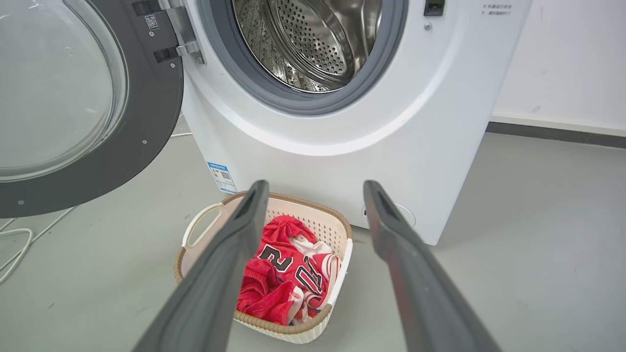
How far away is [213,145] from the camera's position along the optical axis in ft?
1.986

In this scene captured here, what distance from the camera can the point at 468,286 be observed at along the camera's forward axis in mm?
486

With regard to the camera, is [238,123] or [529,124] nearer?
[238,123]

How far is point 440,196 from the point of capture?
17.32 inches

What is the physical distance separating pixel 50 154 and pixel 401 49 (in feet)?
1.845

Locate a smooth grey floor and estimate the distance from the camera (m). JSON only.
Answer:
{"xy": [538, 235], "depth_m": 0.555}

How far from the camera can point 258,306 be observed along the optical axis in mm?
401

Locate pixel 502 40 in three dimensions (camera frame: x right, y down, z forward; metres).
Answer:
(0.219, -0.149, 0.270)

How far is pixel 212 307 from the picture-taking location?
62 millimetres

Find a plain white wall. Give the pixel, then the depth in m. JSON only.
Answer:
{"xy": [562, 58], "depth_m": 0.679}

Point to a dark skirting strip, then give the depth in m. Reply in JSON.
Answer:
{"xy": [558, 133], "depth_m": 0.795}

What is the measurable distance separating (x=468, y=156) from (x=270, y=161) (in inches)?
15.18

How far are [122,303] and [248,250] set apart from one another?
0.661 metres

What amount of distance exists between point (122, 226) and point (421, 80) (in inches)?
34.32

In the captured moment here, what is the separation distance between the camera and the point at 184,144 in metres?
1.050

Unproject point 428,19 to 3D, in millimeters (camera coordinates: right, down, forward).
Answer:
(148, -190, 300)

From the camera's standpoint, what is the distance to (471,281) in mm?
493

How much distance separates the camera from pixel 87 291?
22.14 inches

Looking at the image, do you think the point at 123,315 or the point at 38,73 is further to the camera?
the point at 123,315

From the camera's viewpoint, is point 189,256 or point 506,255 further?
point 506,255

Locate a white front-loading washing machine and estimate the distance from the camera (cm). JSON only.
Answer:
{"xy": [430, 122], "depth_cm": 36.2}
